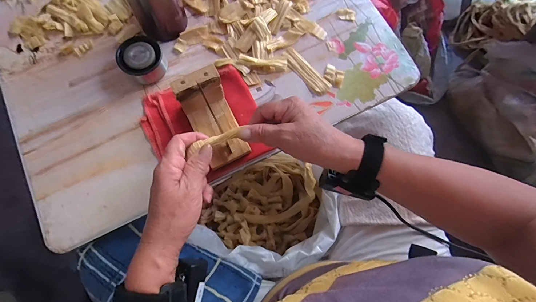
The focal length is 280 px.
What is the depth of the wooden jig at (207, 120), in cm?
37.0
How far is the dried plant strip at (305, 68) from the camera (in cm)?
44.2
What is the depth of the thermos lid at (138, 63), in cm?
41.3
